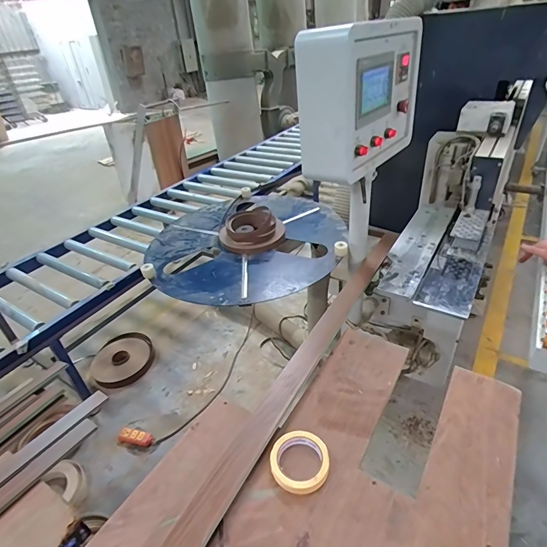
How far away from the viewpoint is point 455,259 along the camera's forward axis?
1.108 metres

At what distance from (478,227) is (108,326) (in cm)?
187.8

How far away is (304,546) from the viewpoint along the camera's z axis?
54.2 cm

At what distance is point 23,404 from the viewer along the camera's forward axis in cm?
109.4

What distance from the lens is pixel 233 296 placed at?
40.63 inches

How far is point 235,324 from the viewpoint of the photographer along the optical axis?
2.186 meters

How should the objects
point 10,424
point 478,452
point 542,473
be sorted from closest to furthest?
point 478,452 → point 10,424 → point 542,473

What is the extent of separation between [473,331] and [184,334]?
5.526ft

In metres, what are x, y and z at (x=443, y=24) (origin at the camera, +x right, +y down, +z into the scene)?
(0.610, -0.892, 1.284)

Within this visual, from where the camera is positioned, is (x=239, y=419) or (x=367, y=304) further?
(x=367, y=304)

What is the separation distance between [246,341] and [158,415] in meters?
0.591

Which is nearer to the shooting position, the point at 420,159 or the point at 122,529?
the point at 122,529

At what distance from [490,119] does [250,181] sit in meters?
1.907

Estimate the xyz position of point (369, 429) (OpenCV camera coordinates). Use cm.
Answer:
(18.6, 30.2, 69.8)

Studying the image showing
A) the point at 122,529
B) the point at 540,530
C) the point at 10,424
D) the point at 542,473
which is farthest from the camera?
the point at 542,473

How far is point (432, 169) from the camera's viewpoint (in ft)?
4.634

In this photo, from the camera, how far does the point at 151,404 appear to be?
176.2cm

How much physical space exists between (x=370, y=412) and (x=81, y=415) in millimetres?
833

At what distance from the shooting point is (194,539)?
0.540 m

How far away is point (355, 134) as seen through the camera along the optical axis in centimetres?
86.2

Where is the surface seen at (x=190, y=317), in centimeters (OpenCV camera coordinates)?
(-52.8, 28.2, 228.0)

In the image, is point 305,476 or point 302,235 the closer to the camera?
point 305,476

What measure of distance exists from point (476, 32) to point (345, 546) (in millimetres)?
1577
